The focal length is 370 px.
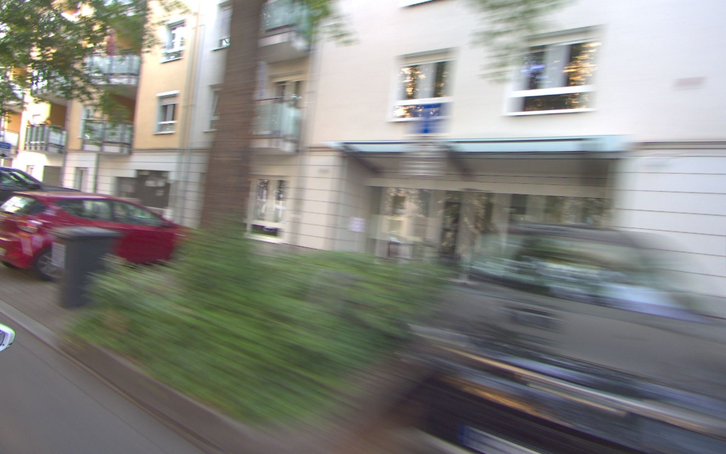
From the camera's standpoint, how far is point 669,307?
8.34 feet

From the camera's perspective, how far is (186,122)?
1413 centimetres

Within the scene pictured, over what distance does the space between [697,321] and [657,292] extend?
113cm

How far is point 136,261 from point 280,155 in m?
5.27

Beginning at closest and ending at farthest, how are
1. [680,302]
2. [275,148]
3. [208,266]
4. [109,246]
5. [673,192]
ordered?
[680,302], [208,266], [109,246], [673,192], [275,148]

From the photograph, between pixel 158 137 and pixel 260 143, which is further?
pixel 158 137

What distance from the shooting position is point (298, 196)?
10.8 meters

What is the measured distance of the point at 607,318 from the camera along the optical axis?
2.32 meters

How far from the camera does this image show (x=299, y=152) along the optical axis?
36.1ft

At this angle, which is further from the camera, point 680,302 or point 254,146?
point 254,146

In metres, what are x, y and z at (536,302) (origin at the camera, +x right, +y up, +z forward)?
(1.11, -0.41, 2.41)

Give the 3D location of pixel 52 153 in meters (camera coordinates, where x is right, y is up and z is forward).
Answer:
(-16.19, 4.17, 19.34)

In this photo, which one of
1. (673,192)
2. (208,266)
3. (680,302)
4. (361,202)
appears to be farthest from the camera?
(361,202)

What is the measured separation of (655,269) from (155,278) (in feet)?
25.8

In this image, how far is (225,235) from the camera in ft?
11.6

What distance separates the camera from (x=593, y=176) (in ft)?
25.0

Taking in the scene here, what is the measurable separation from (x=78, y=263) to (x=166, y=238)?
3150 mm

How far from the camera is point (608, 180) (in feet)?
26.8

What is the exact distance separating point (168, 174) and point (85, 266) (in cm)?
1088

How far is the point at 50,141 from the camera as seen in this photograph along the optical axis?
19097mm

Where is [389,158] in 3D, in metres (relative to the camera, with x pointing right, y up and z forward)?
(0.62, 1.92, 9.43)

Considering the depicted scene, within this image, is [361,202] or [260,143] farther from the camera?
[361,202]

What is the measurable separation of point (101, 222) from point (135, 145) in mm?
10895
